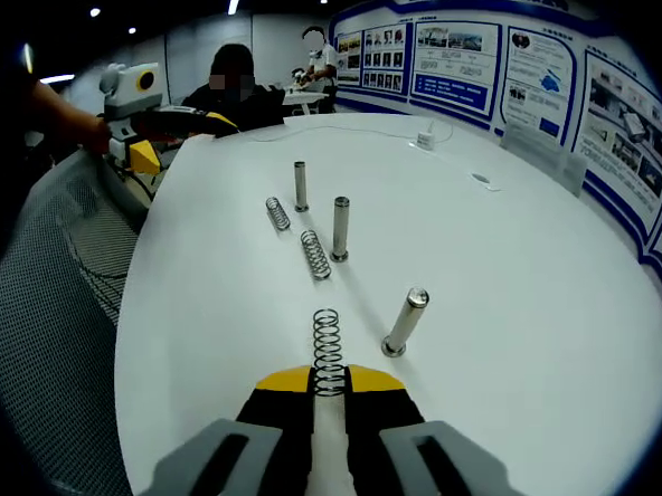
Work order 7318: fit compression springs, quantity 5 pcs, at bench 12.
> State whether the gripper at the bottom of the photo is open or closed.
Nearly closed, around a spring
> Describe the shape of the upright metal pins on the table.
They are slim cylinders with a wider flange at the base.
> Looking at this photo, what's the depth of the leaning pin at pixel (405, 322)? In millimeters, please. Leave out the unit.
118
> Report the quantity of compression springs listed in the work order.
The work order lists 5 pcs of compression springs.
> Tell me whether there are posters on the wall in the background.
Yes, there are.
